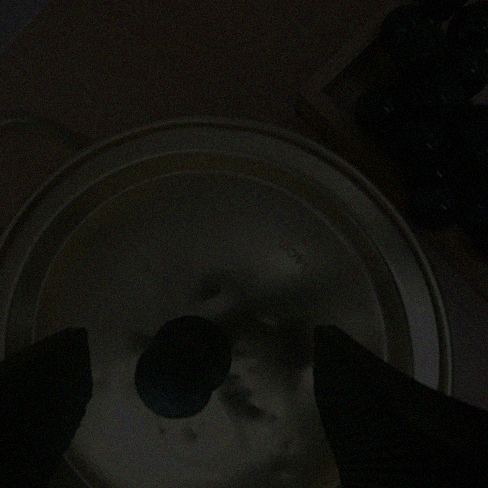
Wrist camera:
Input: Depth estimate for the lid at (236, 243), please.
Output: Estimated at 0.143 m.
